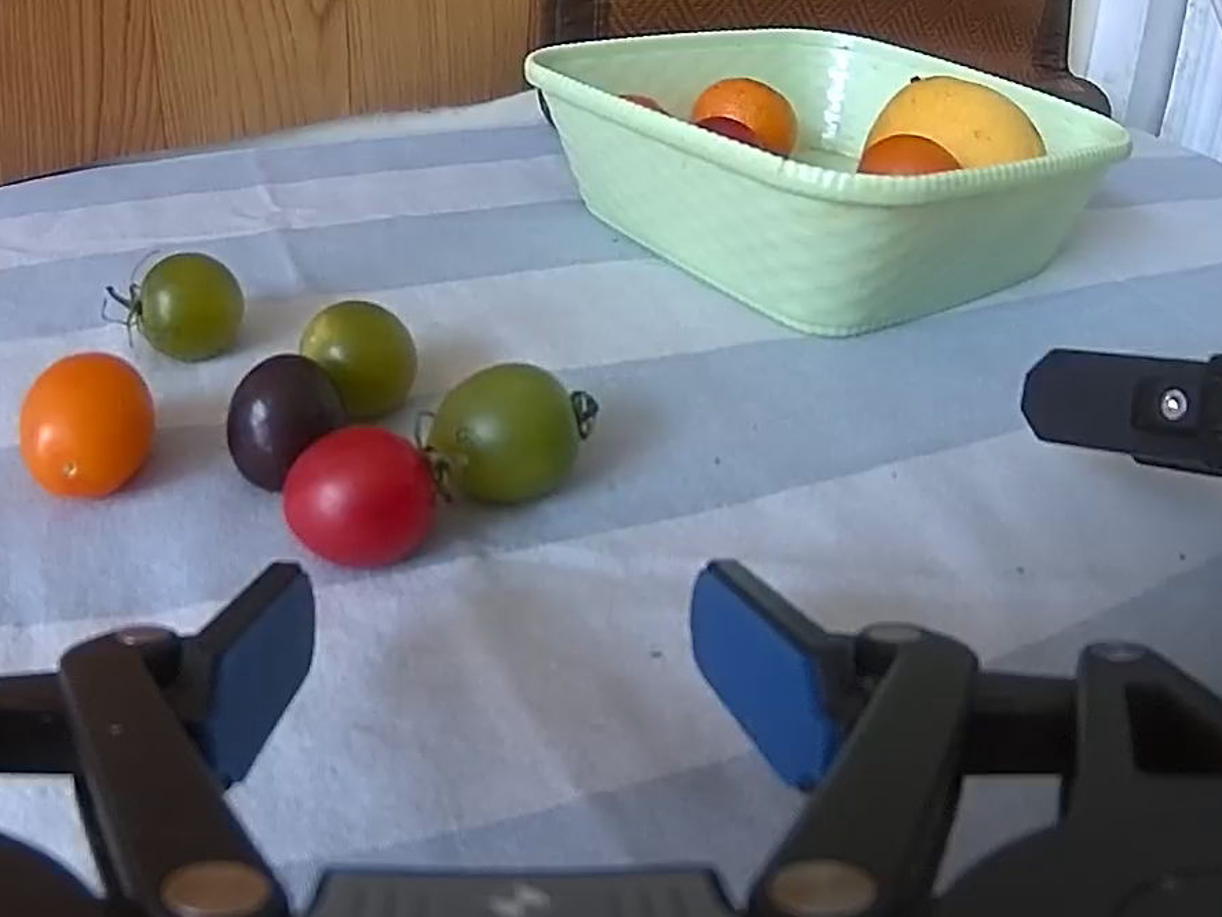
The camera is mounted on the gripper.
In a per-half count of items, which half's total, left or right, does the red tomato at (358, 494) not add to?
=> right
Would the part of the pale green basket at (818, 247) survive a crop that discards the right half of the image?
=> no
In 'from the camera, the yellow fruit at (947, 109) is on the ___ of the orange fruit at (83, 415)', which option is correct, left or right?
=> right
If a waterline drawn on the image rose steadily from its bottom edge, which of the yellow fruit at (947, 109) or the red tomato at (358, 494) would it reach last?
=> the yellow fruit
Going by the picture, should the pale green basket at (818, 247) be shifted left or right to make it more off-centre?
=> right
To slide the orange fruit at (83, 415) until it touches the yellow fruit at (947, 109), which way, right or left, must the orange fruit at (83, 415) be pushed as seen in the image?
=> right
